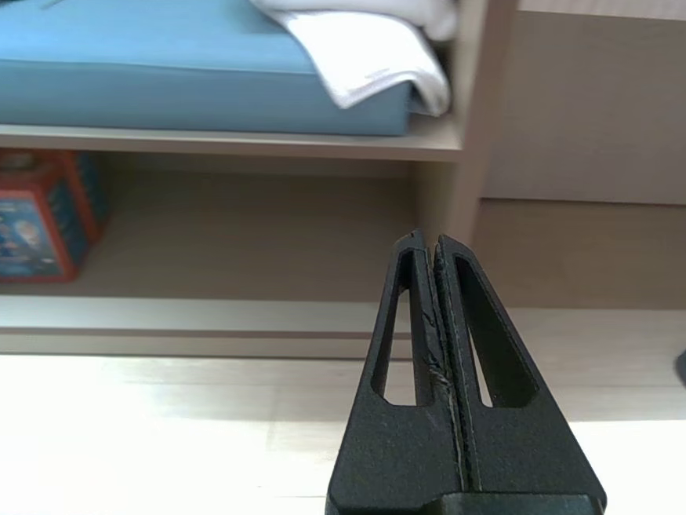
what is distance between the point at column 468, row 202 and the point at column 547, row 283
I need it in centimetres. 47.4
What's the camera depth reading for the point at column 468, row 202 in centimetres? 69.8
How far from the camera would you say the point at column 332, row 196 is in centimetres? 115.9
The point at column 275, row 201 or the point at column 50, row 266, farther from camera? point at column 275, row 201
Is the gap between the camera and the point at column 547, row 283 smaller than 200 cm? yes
